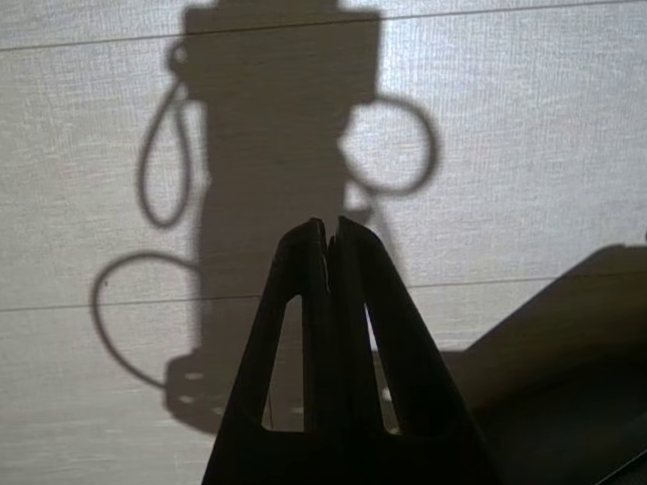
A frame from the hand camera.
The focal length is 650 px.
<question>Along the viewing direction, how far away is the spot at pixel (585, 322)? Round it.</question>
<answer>roughly 53 cm</answer>
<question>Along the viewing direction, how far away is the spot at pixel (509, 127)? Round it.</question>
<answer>roughly 47 cm</answer>
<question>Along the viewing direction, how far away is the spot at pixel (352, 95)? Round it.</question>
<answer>roughly 46 cm</answer>
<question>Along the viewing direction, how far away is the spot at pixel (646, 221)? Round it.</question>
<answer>roughly 50 cm</answer>
